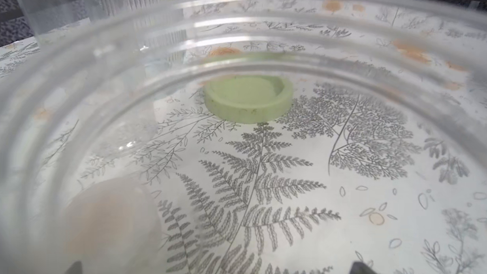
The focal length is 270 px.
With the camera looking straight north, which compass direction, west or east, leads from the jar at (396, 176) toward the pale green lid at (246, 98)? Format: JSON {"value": "west"}
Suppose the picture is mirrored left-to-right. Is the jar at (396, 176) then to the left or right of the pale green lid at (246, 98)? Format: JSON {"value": "left"}
